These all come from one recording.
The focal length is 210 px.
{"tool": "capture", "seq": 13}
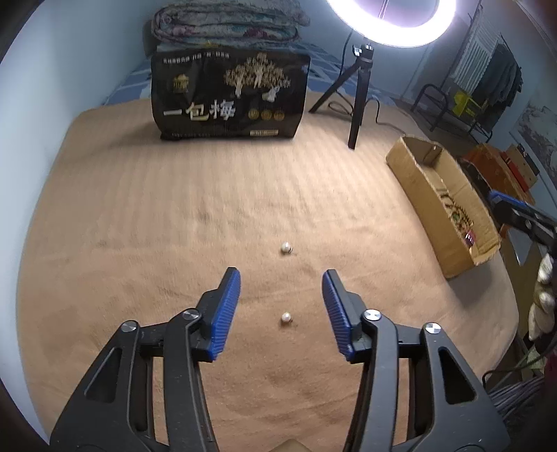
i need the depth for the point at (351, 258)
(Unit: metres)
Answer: 0.243 metres.
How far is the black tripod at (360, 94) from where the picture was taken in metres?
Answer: 0.324 metres.
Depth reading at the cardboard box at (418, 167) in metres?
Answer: 0.281 metres.
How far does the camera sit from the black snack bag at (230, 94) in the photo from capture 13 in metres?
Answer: 0.273 metres.
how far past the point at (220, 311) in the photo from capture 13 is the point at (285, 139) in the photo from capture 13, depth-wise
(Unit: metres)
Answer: 0.267 metres.
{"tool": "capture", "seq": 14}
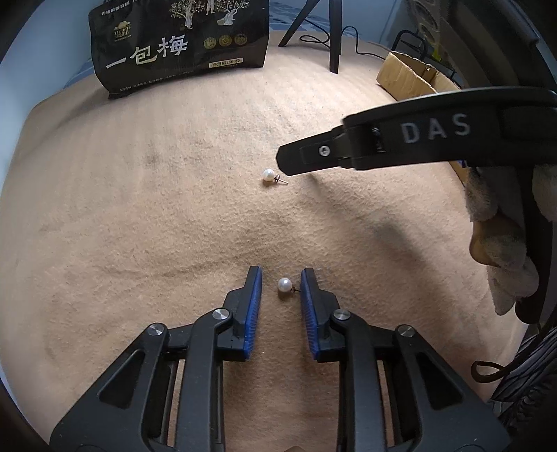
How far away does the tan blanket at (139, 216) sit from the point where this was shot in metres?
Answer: 0.130 metres.
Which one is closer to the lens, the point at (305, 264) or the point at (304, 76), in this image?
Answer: The point at (305, 264).
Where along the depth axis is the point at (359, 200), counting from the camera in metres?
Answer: 0.158 metres.
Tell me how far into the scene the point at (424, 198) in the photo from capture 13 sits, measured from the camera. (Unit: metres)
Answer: 0.284 metres.
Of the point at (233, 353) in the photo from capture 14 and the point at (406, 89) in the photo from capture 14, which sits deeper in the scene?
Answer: The point at (406, 89) in the photo from capture 14.
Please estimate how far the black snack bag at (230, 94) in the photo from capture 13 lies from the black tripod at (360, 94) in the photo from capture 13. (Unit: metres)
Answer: 0.230 metres.
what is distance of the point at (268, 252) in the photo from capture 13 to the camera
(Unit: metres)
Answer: 0.230 metres.
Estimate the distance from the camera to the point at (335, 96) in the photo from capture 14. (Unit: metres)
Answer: 0.228 metres.
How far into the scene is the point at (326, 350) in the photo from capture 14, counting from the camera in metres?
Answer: 0.062 metres.
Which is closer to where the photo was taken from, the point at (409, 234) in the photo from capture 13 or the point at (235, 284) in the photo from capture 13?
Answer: The point at (235, 284) in the photo from capture 13.
